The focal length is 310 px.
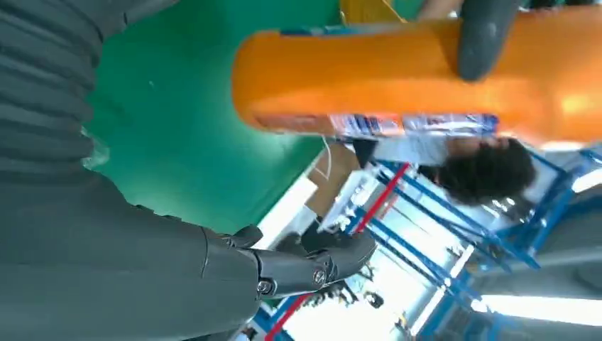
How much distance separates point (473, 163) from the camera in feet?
2.57

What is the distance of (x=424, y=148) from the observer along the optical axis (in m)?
1.04

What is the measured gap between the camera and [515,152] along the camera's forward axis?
76.6 cm

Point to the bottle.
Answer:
(425, 72)

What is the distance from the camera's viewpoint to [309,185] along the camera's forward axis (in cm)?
89.0

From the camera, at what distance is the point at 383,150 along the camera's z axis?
1.16 m

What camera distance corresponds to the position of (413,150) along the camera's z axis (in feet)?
3.53

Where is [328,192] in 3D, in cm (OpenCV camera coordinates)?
(8.0, 5.7, 89.0)

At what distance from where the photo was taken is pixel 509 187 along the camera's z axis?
0.76 meters

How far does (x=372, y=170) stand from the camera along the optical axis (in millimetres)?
982
